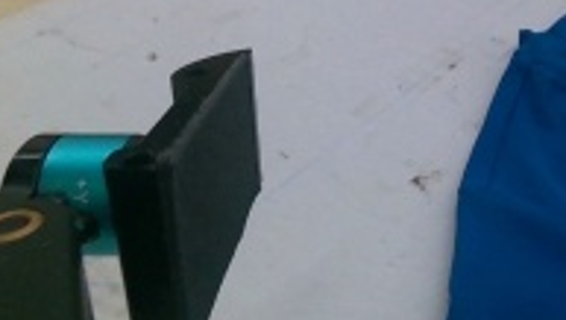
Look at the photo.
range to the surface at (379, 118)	28.2 centimetres.
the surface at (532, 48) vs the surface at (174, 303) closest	The surface at (174, 303).
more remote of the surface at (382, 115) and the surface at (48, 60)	The surface at (48, 60).
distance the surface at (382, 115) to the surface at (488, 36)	8.1 centimetres.
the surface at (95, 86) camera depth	32.1 centimetres.
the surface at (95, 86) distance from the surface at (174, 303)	25.7 centimetres.
